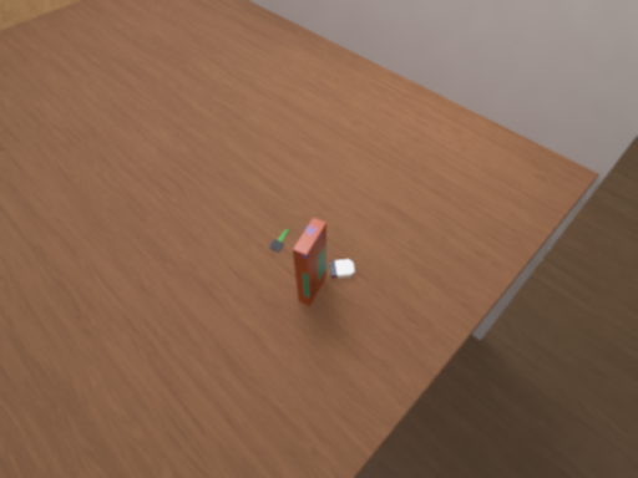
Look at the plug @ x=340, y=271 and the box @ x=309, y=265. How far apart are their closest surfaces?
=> 0.7 cm.
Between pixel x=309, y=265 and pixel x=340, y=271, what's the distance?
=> 11.9 cm.
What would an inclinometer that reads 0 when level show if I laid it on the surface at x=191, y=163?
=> 0 deg.
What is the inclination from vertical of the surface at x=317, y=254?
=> 0 deg.
